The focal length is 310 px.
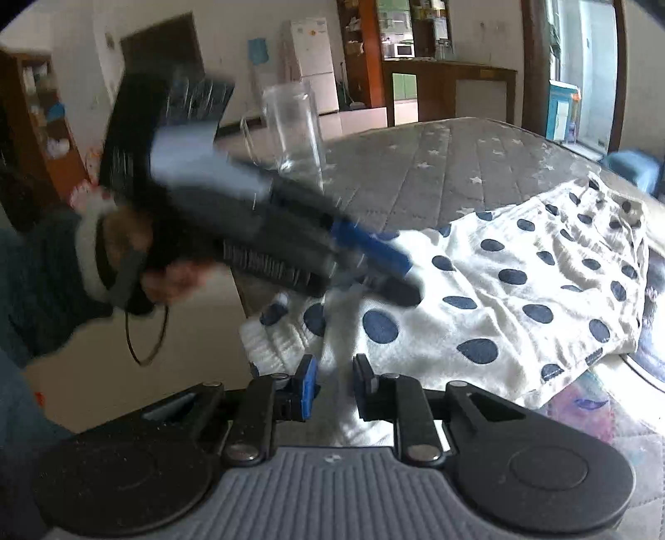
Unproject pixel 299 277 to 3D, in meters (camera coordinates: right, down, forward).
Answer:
(-0.018, -0.008, 0.148)

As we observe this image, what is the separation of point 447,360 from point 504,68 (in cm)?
277.8

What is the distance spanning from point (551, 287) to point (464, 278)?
3.27 inches

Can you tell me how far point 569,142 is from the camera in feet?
8.741

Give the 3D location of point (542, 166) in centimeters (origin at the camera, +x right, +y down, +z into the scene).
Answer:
(37.7, -23.3, 43.8)

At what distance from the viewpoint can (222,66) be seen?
3.459 m

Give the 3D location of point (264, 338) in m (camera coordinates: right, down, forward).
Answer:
(-0.049, 0.031, 0.207)

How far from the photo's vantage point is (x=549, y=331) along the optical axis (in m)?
0.186

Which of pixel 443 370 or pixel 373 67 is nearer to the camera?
pixel 443 370

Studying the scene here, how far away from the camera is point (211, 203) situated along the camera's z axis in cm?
14.1

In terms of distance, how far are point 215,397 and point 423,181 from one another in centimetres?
41.8

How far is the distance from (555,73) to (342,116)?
10.289 ft

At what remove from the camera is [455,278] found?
237mm

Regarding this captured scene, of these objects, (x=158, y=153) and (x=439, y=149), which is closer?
(x=158, y=153)

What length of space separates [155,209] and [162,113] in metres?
0.051

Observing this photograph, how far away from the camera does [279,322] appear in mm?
211

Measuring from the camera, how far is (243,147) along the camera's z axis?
3446mm

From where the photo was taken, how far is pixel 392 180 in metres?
0.425

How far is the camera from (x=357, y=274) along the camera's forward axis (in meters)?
0.168

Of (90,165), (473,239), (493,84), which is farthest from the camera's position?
(90,165)

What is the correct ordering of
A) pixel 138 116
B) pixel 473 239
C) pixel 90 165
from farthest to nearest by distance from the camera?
1. pixel 90 165
2. pixel 473 239
3. pixel 138 116

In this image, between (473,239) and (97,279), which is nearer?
(97,279)

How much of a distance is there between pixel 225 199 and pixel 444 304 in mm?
159
